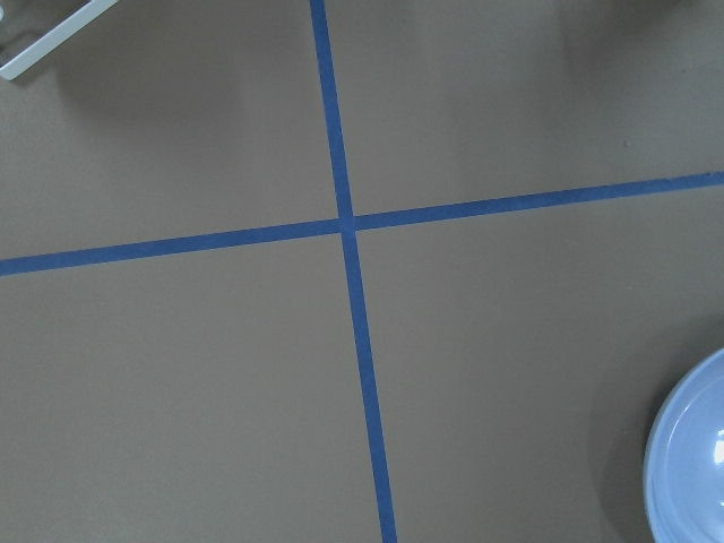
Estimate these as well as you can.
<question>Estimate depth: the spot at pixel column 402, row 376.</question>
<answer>About 353mm from the camera.</answer>
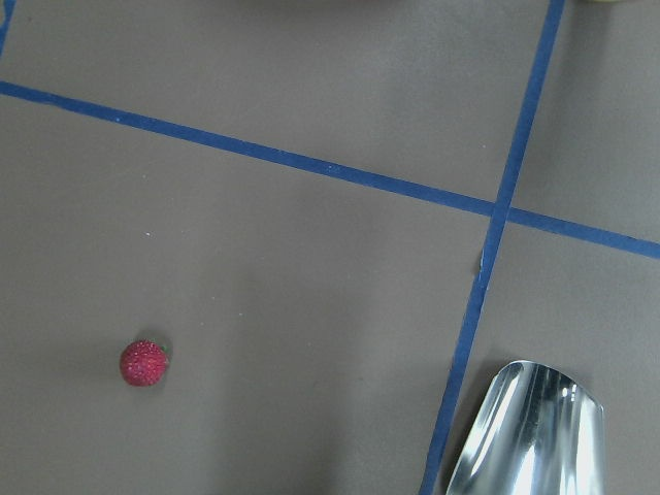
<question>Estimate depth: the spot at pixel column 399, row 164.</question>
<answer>About 338mm from the camera.</answer>
